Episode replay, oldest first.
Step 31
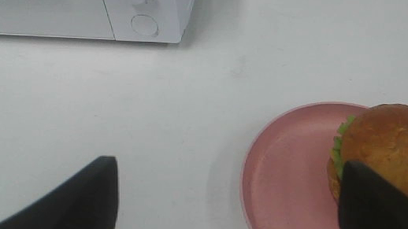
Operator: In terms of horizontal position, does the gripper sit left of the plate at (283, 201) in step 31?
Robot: yes
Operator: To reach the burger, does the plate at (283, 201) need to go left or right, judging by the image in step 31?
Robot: right
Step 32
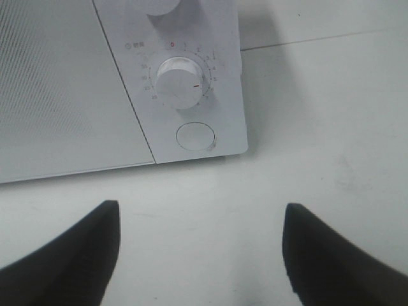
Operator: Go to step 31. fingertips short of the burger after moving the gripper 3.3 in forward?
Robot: yes
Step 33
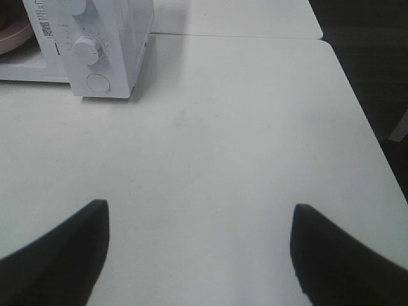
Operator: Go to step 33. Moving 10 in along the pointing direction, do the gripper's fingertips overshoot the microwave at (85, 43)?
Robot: no
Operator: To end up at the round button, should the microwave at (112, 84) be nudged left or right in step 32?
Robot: right
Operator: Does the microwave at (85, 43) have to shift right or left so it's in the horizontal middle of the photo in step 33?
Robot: right
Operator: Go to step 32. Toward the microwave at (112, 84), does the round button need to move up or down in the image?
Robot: up
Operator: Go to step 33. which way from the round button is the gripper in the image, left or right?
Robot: right
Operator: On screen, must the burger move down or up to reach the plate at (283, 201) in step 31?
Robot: down
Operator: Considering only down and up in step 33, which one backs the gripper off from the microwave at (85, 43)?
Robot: down
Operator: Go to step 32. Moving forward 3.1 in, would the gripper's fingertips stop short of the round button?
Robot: yes
